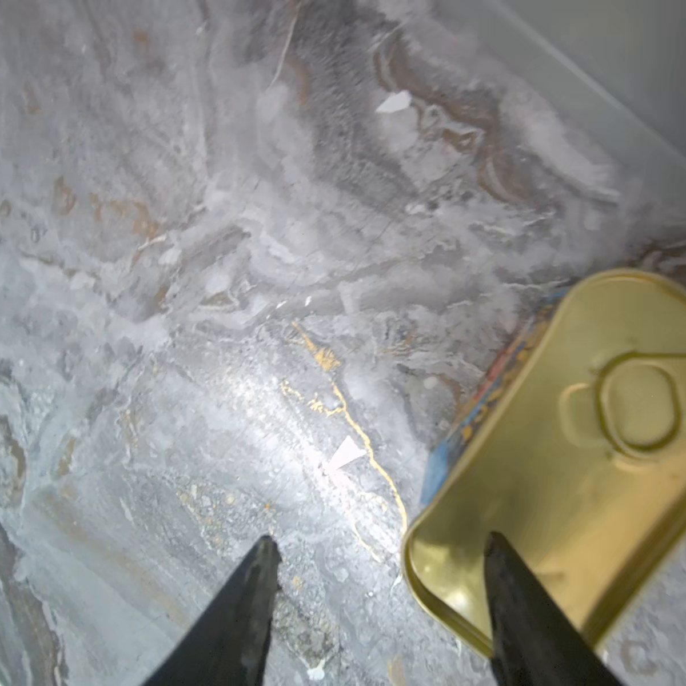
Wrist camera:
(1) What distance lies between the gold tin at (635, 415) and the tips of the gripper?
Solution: 7.2 cm
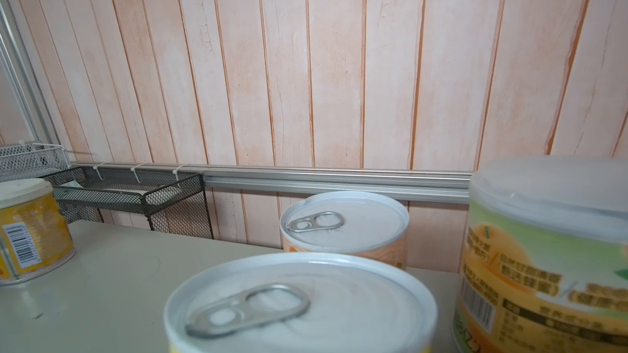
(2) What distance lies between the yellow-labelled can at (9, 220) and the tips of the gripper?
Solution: 27.5 cm
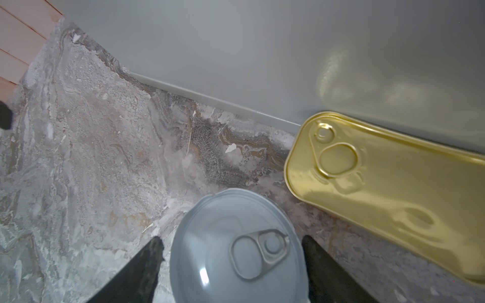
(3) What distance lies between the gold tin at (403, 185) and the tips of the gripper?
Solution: 9.7 cm
